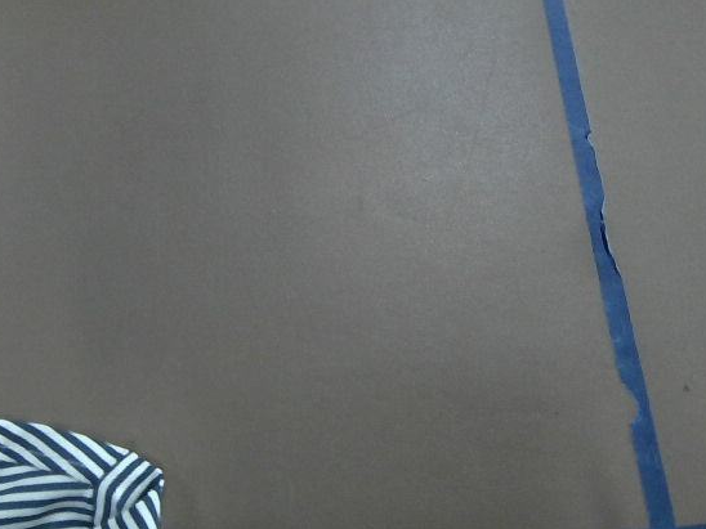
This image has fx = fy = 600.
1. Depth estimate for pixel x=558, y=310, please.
26.1 cm
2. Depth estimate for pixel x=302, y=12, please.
30.8 cm
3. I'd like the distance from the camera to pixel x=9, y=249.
28.0 cm
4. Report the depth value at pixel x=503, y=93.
29.0 cm
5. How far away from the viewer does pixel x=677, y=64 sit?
29.0 cm
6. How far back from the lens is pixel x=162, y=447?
25.3 cm
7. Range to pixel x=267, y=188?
28.3 cm
